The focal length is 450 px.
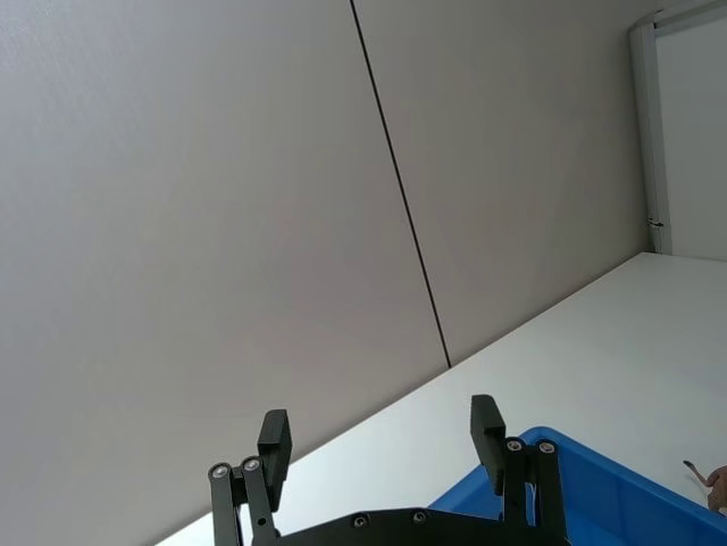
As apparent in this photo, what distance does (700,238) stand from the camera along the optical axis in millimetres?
670

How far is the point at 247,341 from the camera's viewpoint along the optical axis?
48.5cm

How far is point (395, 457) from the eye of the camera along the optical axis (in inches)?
18.86

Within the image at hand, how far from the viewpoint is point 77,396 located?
0.42 metres

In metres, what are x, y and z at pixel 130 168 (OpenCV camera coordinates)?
(-0.217, -0.090, 0.411)

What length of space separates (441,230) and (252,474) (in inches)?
18.17

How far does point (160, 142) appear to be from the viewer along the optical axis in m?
0.42

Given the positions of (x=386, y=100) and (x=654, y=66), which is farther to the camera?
(x=654, y=66)

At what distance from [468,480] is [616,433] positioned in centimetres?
18.8

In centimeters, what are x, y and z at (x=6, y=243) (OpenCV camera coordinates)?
(-30.6, -1.9, 37.7)

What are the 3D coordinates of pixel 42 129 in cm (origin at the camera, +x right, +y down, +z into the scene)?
(-27.5, -11.7, 37.7)

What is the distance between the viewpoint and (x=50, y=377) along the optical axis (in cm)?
40.6

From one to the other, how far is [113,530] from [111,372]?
0.16 m

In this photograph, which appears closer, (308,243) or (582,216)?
(308,243)

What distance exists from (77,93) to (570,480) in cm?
52.0

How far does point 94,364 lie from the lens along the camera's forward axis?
421mm

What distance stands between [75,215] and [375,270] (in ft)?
1.03

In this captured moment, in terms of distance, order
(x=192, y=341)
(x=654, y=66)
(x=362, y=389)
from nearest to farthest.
(x=192, y=341)
(x=362, y=389)
(x=654, y=66)

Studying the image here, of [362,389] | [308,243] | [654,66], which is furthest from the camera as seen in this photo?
[654,66]

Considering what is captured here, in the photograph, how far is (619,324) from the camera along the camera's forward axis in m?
0.59

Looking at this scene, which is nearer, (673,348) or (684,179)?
(673,348)

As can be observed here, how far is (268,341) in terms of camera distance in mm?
496

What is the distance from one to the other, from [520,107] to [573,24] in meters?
0.14
